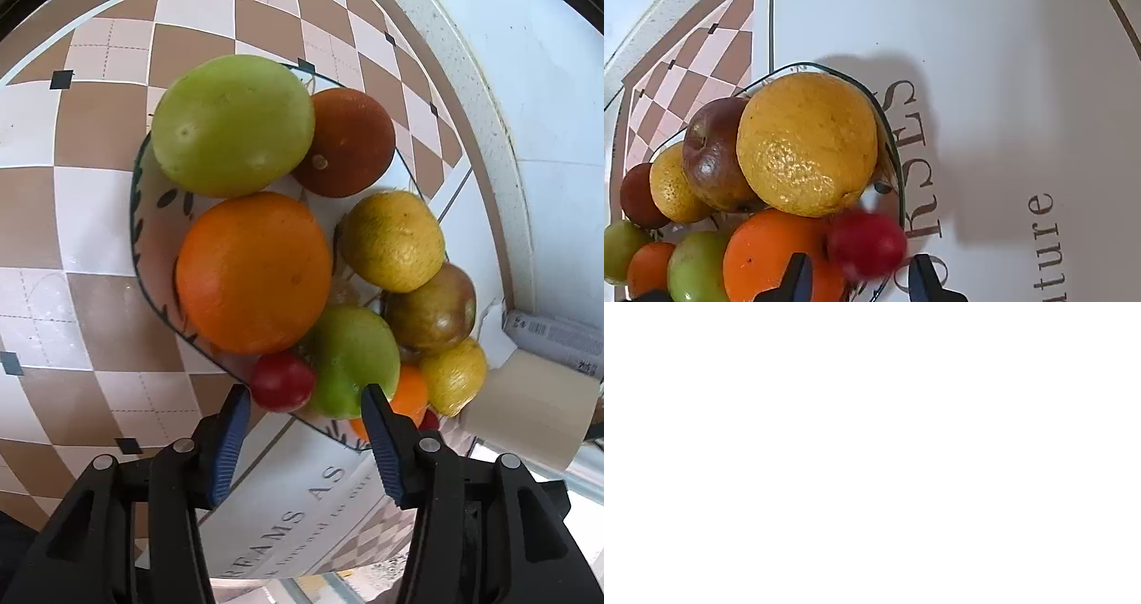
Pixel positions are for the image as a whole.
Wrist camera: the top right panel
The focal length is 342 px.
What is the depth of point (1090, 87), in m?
0.129
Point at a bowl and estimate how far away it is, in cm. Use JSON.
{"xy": [889, 155], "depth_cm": 14.6}
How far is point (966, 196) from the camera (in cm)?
15.5
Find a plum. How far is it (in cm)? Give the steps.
Position in the image: (868, 244)
Endpoints: (826, 245), (906, 245)
Apparent span = 906 - 826 = 80 px
Real span ≈ 3.2 cm
Depth = focal length * real span / apparent span = 342 * 3.2 / 80 = 13.7 cm
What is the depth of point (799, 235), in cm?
14.3
